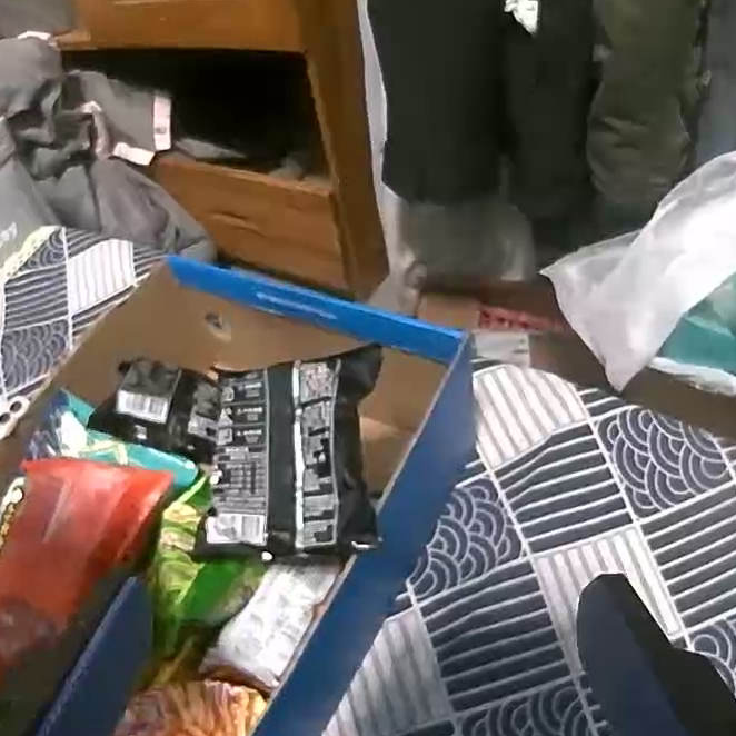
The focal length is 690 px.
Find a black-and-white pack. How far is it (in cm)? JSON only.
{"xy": [289, 483], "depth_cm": 30.4}
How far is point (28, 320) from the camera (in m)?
0.592
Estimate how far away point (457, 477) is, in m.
0.428
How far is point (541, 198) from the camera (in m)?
0.592
